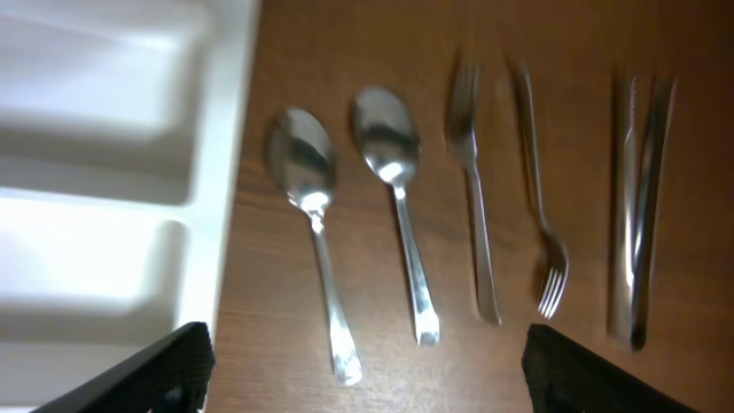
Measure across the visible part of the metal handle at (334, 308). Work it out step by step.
True size ≈ 12.3 cm
Edges: (316, 216), (350, 385)
Size in pixels = √((350 − 316)² + (385 − 216)²) = 172 px
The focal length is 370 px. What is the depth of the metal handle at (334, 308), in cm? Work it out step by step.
Distance = focal length × true size / size in pixels = 370 × 12.3 / 172 = 26.5 cm
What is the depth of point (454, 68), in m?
0.260
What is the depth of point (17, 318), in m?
0.207
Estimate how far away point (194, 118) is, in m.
0.219
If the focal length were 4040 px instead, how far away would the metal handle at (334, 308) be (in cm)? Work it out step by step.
Distance = focal length × true size / size in pixels = 4040 × 12.3 / 172 = 288.9 cm
